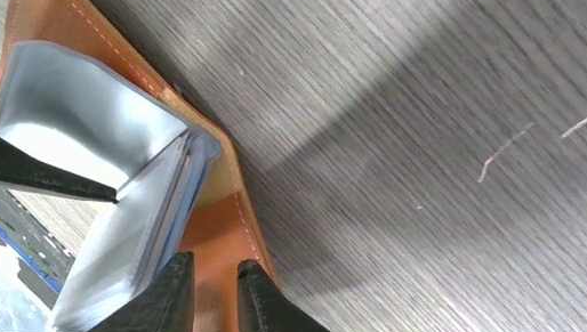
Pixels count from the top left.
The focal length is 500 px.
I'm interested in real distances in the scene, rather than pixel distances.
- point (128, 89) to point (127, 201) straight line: 4.4 cm
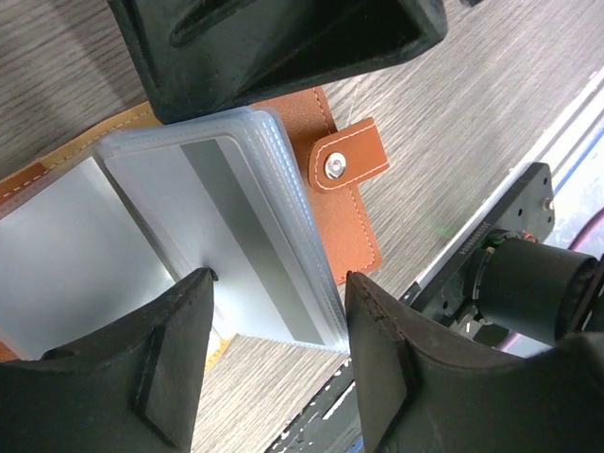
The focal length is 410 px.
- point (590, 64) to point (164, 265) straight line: 39.0 cm
